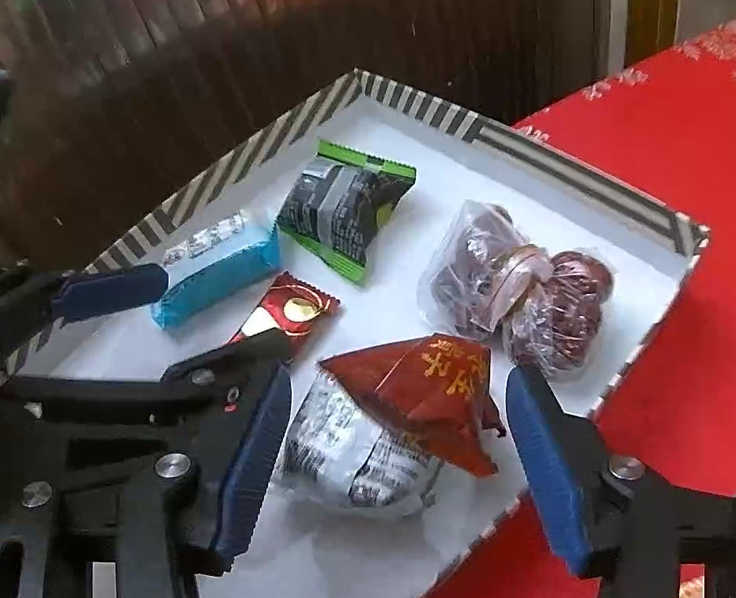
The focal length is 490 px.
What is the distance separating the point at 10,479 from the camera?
0.077m

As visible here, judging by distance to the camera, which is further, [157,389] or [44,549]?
[157,389]

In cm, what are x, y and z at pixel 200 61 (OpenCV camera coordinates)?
(-13.6, -18.6, 33.8)

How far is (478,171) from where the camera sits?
247mm

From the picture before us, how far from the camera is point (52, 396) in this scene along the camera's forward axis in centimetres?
10.8

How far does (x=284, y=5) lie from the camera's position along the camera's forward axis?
1.112ft

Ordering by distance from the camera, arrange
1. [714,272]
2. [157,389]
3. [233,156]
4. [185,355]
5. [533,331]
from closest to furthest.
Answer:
1. [157,389]
2. [533,331]
3. [714,272]
4. [185,355]
5. [233,156]

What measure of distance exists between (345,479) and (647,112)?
27.1cm

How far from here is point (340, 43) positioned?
0.386 m

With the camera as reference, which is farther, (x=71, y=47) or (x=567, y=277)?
(x=71, y=47)

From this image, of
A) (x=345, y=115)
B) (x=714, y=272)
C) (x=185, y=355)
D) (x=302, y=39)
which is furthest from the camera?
(x=302, y=39)

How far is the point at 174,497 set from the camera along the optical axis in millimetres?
72

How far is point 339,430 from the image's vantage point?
168 mm

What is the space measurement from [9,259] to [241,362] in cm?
34.4

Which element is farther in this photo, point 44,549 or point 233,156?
point 233,156

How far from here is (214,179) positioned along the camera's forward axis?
257mm

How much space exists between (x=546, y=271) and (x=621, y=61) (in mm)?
552

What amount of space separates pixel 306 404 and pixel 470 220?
94mm

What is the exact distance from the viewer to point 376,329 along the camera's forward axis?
0.695 ft

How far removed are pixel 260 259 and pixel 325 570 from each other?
0.473ft

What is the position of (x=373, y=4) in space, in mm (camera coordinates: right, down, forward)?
(2, -260, 374)

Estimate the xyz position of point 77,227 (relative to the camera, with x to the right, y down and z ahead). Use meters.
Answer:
(-0.258, -0.058, 0.371)
